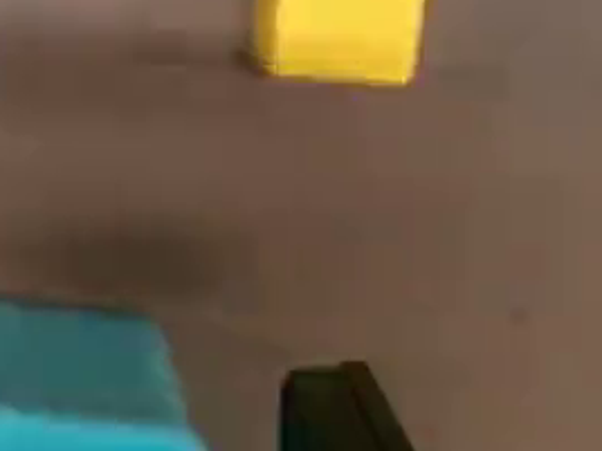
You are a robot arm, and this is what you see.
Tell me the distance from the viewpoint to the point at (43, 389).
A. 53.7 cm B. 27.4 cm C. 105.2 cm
B
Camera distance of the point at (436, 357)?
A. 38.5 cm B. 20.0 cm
A
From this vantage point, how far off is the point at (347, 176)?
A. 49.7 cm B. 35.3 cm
B
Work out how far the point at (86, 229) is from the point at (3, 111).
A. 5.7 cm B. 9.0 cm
A
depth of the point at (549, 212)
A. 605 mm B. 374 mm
B
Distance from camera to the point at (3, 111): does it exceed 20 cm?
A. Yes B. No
A
